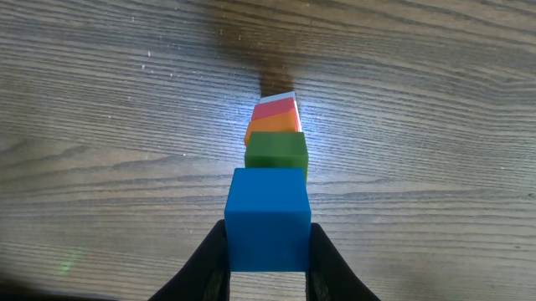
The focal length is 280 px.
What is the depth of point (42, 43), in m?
0.191
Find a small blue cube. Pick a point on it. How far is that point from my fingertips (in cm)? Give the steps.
Where the fingertips would meet: pixel (267, 237), depth ≈ 9.9 cm
Small blue cube: pixel (266, 208), depth ≈ 8.1 cm
Ahead = object depth − fingertip depth = 8.1 − 9.9 = -1.8 cm
Right of the fingertips ≈ 0.0 cm
Down from the fingertips ≈ -1.4 cm
Total distance = √(ahead² + right² + down²) = √((-1.8)² + 0.0² + (-1.4)²) = 2.3 cm
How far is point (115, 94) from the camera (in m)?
0.205
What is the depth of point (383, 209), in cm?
24.3
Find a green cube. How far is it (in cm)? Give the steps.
Position in the image: (287, 145)
Edges: (249, 144), (308, 157)
Span in the image = √((308 − 249)² + (157 − 144)²) = 60 px
Real span ≈ 2.5 cm
Distance = focal length × real span / span in the image = 280 × 2.5 / 60 = 11.7 cm
